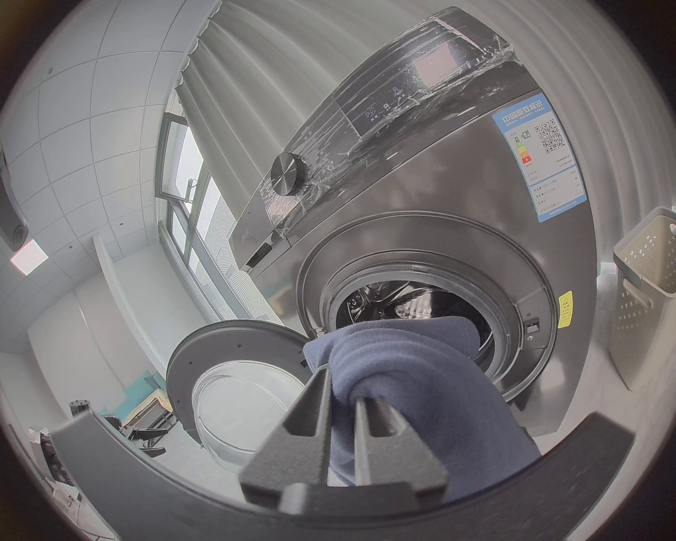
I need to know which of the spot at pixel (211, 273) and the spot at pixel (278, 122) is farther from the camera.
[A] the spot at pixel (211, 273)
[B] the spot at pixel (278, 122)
A
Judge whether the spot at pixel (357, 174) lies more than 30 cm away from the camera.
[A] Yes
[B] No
B
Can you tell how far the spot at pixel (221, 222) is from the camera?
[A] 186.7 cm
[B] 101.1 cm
A
